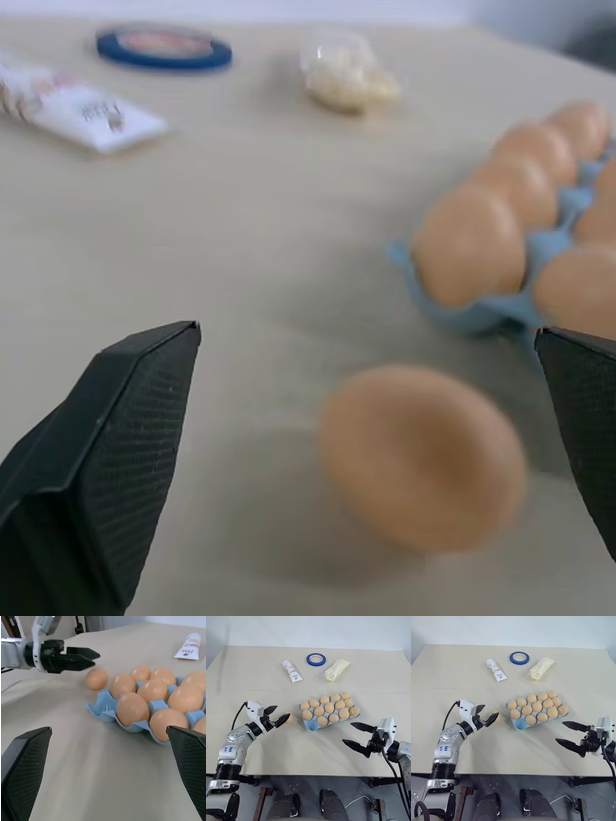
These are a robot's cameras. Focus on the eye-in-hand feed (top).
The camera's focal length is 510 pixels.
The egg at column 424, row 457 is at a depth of 4.1 inches.
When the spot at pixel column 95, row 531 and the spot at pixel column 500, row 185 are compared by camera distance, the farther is the spot at pixel column 500, row 185.
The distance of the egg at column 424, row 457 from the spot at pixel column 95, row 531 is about 2.6 inches.
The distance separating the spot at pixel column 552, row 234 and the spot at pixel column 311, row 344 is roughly 3.9 inches.
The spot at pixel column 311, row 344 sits 6.9 inches from the camera.
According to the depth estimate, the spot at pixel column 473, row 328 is 6.5 inches from the camera.
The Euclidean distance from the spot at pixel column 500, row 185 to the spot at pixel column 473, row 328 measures 2.5 inches.
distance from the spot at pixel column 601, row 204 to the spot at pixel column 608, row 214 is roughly 0.3 inches
